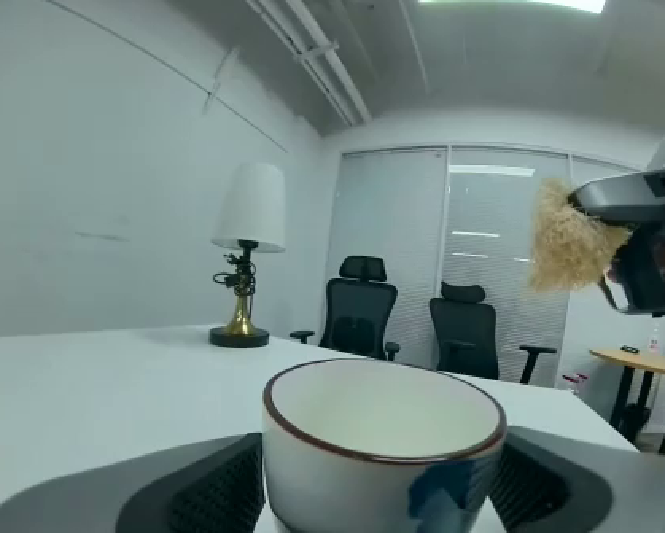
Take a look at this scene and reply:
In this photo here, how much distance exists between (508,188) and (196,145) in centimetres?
242.5

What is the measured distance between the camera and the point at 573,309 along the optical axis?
1.291 m

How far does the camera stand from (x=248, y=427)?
18.1cm

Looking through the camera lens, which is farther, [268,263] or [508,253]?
[268,263]

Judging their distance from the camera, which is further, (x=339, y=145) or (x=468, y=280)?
(x=339, y=145)

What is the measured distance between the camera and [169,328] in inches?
22.12

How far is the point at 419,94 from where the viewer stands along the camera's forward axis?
93.55 inches

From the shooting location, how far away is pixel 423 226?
2.103m

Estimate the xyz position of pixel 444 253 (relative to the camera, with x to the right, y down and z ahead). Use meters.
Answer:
(0.960, -0.136, 1.954)

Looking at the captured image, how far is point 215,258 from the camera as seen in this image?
171.1cm

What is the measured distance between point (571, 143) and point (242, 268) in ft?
9.278

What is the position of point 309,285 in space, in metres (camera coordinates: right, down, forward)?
(-0.248, 0.199, 2.590)

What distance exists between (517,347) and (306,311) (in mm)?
2074

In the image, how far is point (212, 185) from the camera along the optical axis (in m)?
1.676

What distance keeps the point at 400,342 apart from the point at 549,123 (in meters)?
2.620

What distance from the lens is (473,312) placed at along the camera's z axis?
4.832 feet

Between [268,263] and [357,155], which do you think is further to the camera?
[357,155]
